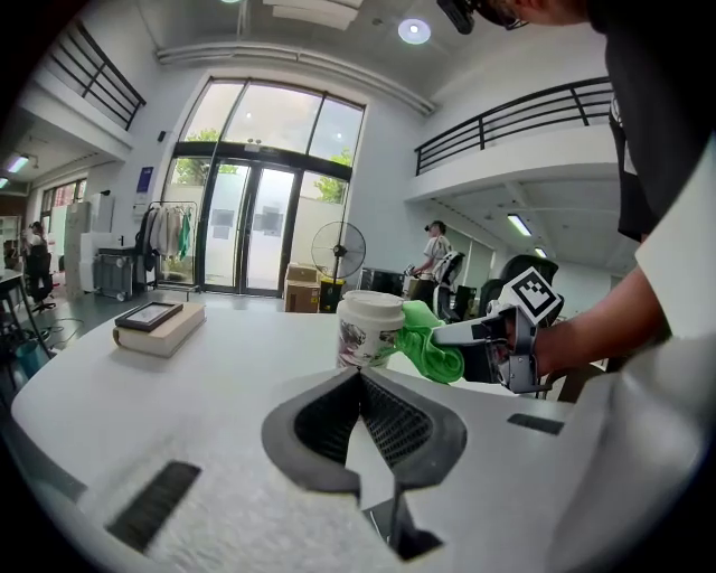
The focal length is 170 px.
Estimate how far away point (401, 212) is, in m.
3.325
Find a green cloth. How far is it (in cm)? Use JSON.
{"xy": [441, 365], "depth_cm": 19.6}
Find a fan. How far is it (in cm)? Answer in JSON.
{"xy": [347, 240], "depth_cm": 294.3}
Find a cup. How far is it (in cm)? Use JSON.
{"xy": [371, 319], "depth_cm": 18.2}
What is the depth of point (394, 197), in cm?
320.3
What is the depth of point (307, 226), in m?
2.982
